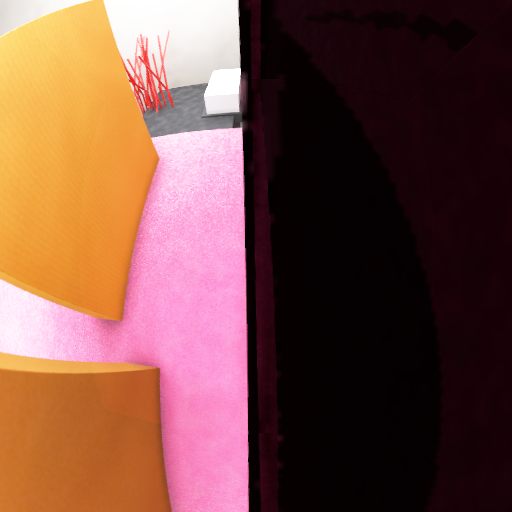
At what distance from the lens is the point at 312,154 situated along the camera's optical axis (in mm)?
170

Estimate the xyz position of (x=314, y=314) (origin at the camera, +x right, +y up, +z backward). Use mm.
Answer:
(50, -50, -182)

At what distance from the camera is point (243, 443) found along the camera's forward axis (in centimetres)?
34.4

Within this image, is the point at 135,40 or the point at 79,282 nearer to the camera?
the point at 79,282

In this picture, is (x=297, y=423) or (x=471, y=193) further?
(x=297, y=423)

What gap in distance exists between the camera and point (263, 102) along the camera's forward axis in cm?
83.2

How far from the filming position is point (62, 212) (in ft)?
0.873

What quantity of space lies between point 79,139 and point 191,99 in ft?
3.937

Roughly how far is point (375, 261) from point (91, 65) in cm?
54.6

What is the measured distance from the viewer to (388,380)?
0.066 m

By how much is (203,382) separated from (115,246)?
347mm

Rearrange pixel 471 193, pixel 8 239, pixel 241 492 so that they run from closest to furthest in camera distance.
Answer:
pixel 471 193, pixel 8 239, pixel 241 492

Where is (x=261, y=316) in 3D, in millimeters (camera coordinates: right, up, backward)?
(15, -163, -593)

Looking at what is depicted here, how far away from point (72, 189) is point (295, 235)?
0.373 metres

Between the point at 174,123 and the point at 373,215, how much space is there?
1304 mm

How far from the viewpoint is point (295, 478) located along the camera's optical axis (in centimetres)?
20.0

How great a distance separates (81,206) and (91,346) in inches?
13.27

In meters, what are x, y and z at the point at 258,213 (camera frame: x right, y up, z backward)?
(0.008, 0.138, -0.726)

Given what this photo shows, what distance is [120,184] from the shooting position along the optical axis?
442mm

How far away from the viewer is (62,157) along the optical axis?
0.246 m

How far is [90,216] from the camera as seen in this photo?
0.343m

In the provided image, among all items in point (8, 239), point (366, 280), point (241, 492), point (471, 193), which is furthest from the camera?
point (241, 492)
